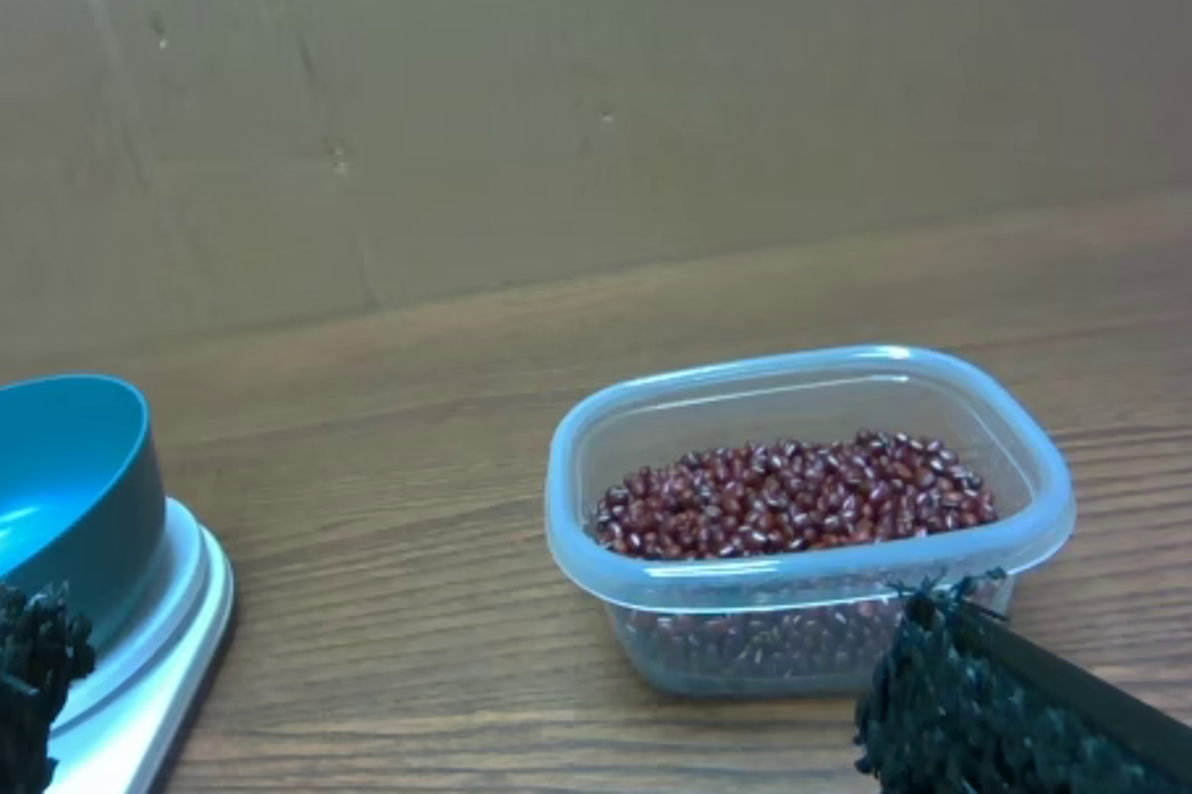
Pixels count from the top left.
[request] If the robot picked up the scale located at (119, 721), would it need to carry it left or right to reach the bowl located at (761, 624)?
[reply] right
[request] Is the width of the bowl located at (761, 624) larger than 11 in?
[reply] no
